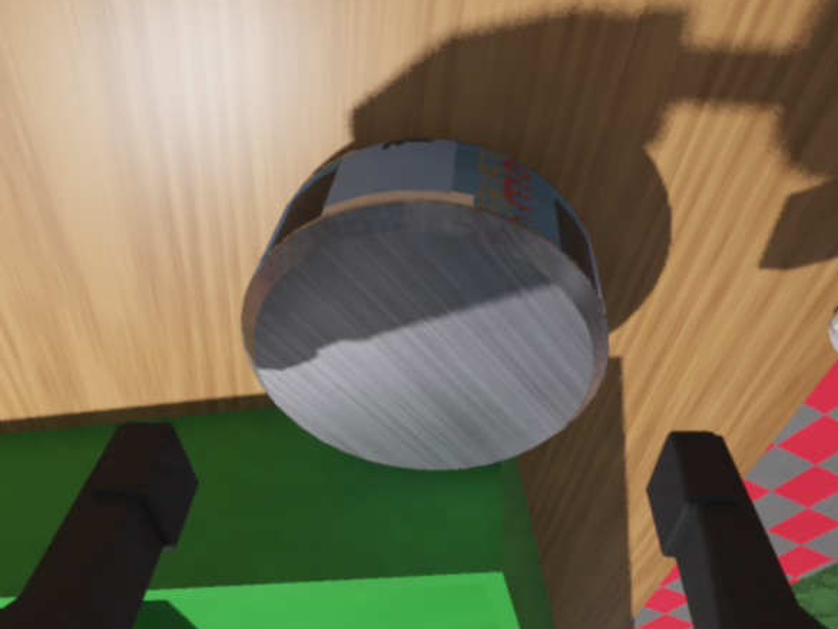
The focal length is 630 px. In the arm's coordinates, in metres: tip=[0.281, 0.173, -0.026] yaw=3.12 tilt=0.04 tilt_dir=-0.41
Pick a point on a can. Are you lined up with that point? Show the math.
Can: at (427, 307)
Spot straight below the gripper: (431, 369)
Offset right in the image ≈ 0.000 m
Offset up in the image ≈ 0.019 m
Image right, in the arm's axes = (cos(yaw), sin(yaw)) = (cos(3.12), sin(3.12)) = (-1.000, 0.022)
Image up, in the arm's axes = (-sin(yaw), cos(yaw)) = (-0.022, -1.000)
Move = offset right · image right + offset up · image up = 0.000 · (-1.000, 0.022) + 0.019 · (-0.022, -1.000) = (0.000, -0.019) m
Target = tip + move = (0.281, 0.173) + (0.000, -0.019) = (0.281, 0.154) m
Length of the move = √(0.000² + (-0.019)²) = 0.019 m
Lined up (within 0.02 m)? 0.019 < 0.02, so yes
